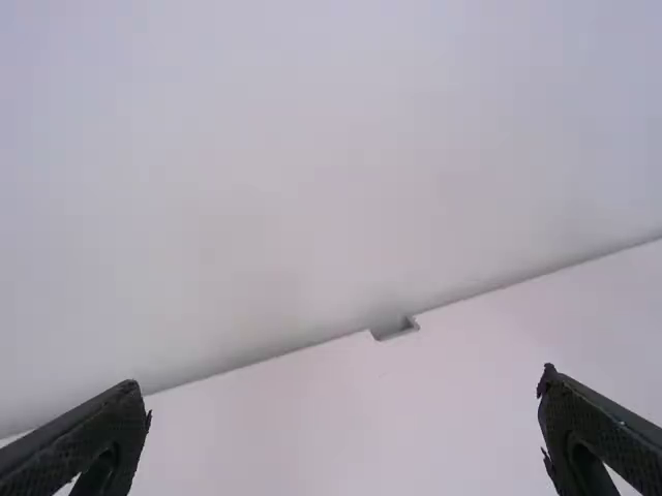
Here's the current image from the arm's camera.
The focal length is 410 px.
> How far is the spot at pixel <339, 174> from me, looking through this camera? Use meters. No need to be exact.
0.48 m
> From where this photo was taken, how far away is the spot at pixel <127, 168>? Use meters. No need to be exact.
0.41 m
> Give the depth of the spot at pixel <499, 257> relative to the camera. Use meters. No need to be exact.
0.62 m
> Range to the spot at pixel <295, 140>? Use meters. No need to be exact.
0.45 m
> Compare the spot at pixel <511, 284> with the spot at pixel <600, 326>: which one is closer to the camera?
the spot at pixel <600, 326>
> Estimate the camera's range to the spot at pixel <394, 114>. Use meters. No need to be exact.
0.47 m
